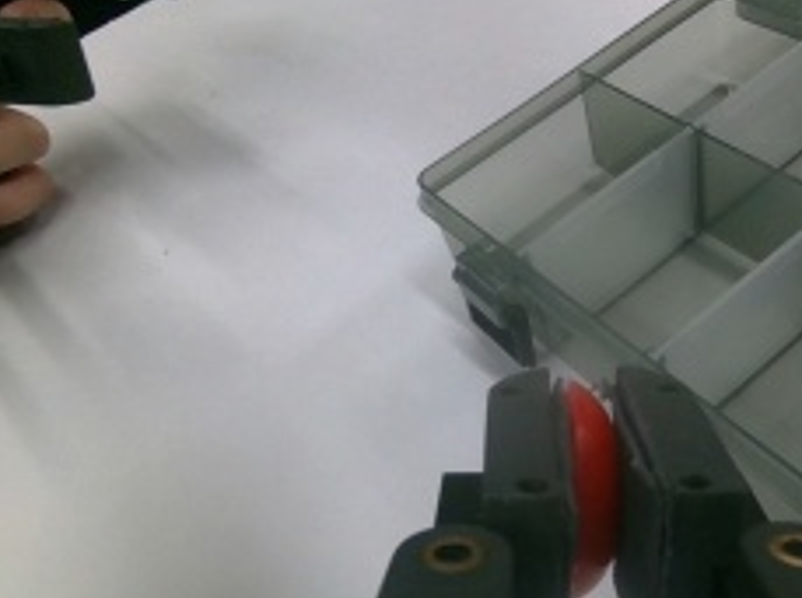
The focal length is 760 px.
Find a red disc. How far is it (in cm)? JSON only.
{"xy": [593, 438], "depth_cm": 9.5}
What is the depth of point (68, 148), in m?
0.364
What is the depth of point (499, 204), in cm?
24.4
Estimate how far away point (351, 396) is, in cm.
23.4
